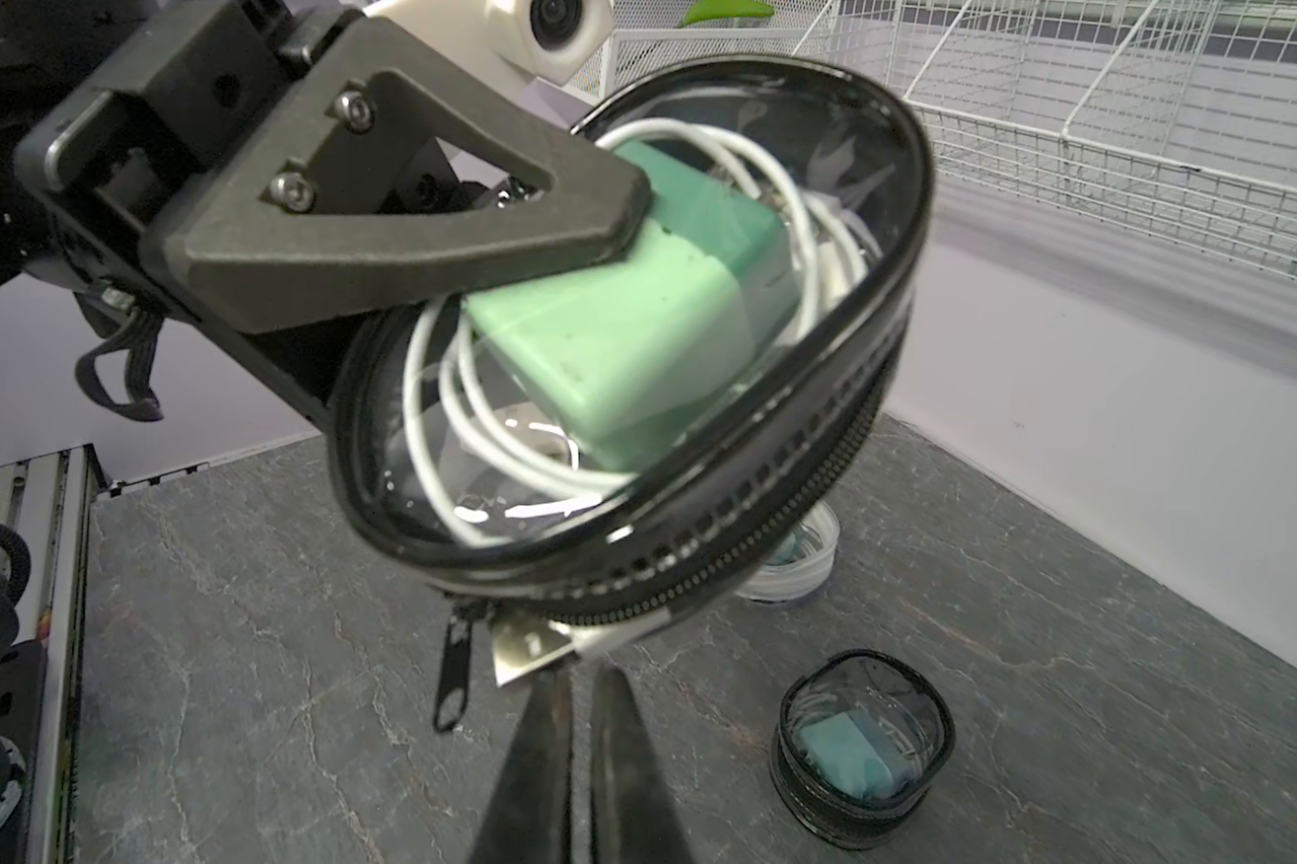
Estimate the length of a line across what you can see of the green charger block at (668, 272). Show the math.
True size ≈ 4.3 cm
Edge pixels: (536, 403), (745, 197)
Size in pixels = √((745 − 536)² + (403 − 197)²) = 293 px
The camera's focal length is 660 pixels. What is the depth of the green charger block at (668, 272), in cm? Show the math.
Distance from the camera = focal length × true size ÷ size in pixels = 660 × 4.3 ÷ 293 = 9.7 cm
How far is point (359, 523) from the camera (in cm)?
9.0
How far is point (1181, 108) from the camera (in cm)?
46.2
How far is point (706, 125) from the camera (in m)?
0.117
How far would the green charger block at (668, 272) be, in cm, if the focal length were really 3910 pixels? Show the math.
Distance from the camera = focal length × true size ÷ size in pixels = 3910 × 4.3 ÷ 293 = 57.4 cm
